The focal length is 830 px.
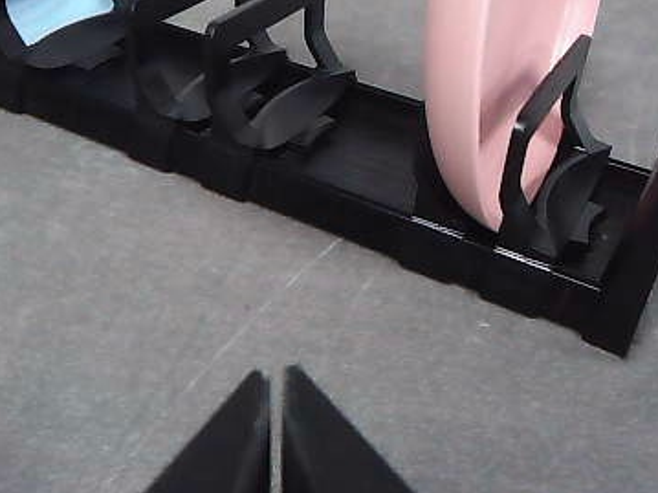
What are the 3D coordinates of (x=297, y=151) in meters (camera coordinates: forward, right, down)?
(0.405, -0.015, -0.047)

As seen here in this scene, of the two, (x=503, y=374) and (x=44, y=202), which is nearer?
(x=503, y=374)

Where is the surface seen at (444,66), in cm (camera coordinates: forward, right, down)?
(26.7, 3.7, -5.8)

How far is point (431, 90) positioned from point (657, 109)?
0.278m

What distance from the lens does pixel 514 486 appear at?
26.8 cm

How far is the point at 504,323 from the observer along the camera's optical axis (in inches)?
13.00

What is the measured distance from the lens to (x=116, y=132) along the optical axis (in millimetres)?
400

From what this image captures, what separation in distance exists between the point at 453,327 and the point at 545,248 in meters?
0.049

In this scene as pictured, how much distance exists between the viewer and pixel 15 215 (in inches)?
13.87

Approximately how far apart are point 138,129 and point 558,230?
195 millimetres

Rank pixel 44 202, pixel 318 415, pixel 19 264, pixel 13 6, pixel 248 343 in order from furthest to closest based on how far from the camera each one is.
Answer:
pixel 13 6 > pixel 44 202 > pixel 19 264 > pixel 248 343 > pixel 318 415

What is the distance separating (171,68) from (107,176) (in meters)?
0.110

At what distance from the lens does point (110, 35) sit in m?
0.469

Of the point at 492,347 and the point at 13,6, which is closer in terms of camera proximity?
the point at 492,347

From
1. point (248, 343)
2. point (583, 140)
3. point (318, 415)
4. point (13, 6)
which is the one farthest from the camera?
point (13, 6)

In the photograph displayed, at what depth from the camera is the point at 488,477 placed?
0.269 m

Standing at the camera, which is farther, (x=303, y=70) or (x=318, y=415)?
(x=303, y=70)

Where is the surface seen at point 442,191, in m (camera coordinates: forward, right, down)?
(0.342, 0.046, -0.023)

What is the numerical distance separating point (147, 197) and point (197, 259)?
51 mm

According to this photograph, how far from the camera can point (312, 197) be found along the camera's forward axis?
362mm

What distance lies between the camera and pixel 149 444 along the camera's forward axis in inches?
10.38

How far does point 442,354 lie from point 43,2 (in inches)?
12.01

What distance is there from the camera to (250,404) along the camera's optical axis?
0.113 metres
